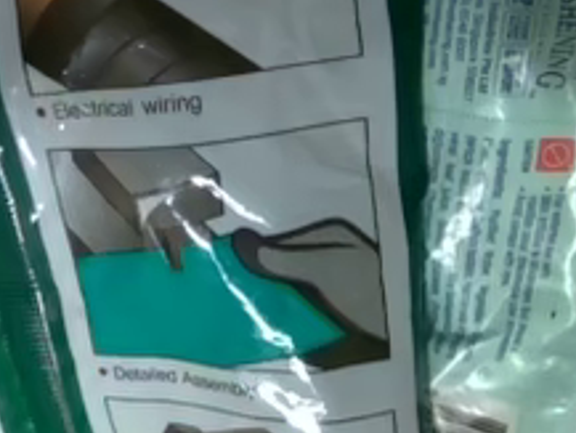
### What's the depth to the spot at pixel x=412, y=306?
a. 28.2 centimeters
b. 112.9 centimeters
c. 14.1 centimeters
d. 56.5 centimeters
c

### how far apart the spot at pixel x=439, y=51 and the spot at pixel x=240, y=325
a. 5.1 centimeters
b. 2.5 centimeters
a

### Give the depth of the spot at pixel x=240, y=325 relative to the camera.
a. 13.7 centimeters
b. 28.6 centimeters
a

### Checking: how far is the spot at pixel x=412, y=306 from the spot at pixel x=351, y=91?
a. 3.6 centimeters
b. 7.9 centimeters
a

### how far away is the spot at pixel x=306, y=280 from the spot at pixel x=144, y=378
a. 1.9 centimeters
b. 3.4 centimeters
b

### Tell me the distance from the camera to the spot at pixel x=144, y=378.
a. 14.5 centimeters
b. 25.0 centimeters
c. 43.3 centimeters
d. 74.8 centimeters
a

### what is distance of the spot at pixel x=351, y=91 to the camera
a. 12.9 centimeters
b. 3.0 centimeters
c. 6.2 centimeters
a

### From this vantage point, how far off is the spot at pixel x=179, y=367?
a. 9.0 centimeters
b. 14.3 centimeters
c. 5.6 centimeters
b

